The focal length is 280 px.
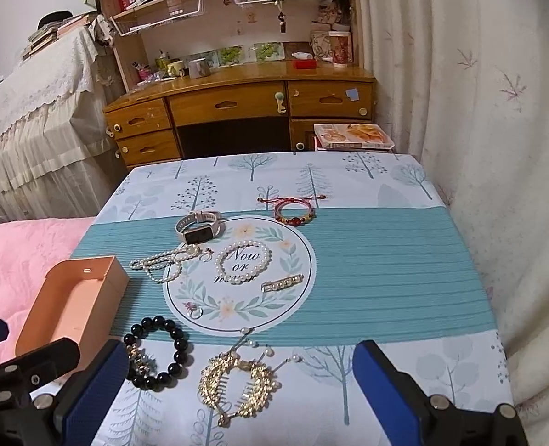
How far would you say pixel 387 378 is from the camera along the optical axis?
8.0 cm

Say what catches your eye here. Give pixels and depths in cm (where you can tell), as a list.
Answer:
- ring [195,313]
- tree-print cloth [401,230]: 39.1 cm
- pearl bracelet [243,262]
- red bead bracelet [295,212]
- gold hair comb [238,380]: 24.6 cm
- tangled pearl necklace [162,265]

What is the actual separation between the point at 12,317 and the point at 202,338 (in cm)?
61.4

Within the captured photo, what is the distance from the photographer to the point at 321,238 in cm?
38.9

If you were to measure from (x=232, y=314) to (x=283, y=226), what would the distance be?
160 mm

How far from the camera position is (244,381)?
0.802 feet

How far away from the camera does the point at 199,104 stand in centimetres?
106.4

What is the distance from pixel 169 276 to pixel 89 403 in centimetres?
31.0

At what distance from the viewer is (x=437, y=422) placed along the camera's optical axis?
0.179 feet

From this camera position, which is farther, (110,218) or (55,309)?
(110,218)

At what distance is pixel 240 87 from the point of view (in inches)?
39.86

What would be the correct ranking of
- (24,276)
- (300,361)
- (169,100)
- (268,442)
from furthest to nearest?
(169,100)
(24,276)
(300,361)
(268,442)

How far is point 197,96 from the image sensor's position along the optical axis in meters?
1.045

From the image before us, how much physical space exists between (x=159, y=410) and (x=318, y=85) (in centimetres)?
108.8

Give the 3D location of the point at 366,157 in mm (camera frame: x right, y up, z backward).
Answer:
(195, 140, -560)

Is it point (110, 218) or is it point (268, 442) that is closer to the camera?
point (268, 442)

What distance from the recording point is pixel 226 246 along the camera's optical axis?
39.3 centimetres

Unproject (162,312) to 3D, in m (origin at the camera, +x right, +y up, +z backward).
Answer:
(-0.137, -0.108, -0.314)
